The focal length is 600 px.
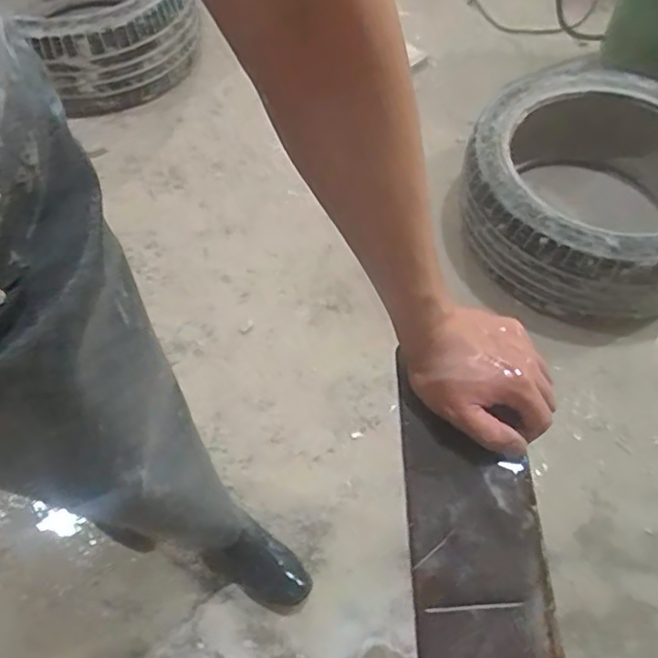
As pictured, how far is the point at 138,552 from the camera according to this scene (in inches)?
45.20

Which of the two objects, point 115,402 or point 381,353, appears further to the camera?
point 381,353

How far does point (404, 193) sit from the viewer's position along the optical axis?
36.6cm

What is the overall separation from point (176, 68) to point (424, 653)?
1886 millimetres

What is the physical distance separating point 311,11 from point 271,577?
3.092 ft

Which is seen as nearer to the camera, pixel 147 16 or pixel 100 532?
pixel 100 532

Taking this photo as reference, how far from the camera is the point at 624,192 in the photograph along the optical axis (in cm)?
161.2

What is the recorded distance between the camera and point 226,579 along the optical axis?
41.56 inches

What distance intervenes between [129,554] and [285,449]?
0.354 metres

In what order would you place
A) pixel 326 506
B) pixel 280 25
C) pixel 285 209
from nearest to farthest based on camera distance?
pixel 280 25 → pixel 326 506 → pixel 285 209

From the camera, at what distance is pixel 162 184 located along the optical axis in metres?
1.773

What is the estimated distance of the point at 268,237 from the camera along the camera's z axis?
1.577m

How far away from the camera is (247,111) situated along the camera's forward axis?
1.799m

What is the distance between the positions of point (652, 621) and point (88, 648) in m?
1.006

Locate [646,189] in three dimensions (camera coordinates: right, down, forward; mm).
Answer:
(840, -368, 1559)

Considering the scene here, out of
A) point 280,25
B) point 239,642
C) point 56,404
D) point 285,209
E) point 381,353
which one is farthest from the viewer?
point 285,209

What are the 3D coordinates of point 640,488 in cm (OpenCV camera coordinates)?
(63.4, 32.4, 115.0)

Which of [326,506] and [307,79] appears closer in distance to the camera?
[307,79]

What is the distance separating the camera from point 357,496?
46.19 inches

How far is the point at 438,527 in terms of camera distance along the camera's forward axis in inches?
15.91

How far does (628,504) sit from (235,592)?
2.581 ft

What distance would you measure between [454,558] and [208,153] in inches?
61.97

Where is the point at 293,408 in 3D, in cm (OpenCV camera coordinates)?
(-7.5, 17.4, 129.8)
